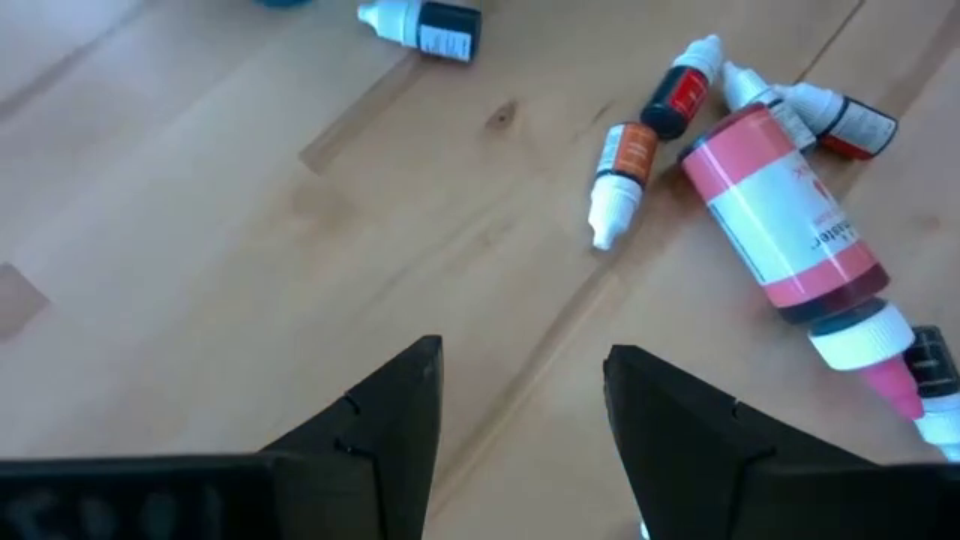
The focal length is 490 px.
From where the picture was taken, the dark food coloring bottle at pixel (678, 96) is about 18.5 cm away.
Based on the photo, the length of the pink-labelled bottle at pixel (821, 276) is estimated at 12.2 cm.
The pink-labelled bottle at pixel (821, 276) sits 16.0 cm from the camera.
